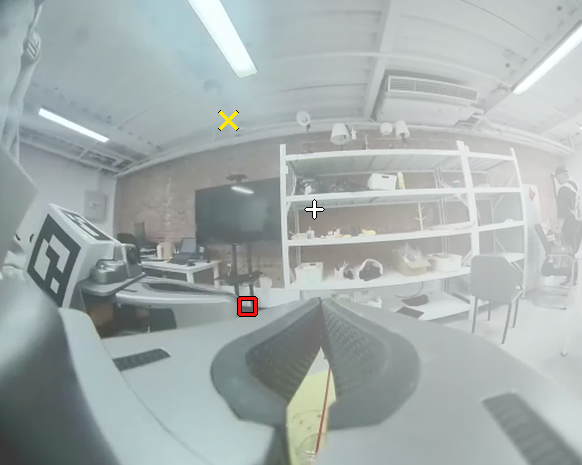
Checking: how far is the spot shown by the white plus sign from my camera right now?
227 centimetres.

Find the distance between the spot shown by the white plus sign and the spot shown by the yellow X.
193 centimetres.

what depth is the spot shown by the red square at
246 centimetres.

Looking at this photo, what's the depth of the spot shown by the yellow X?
232 centimetres.

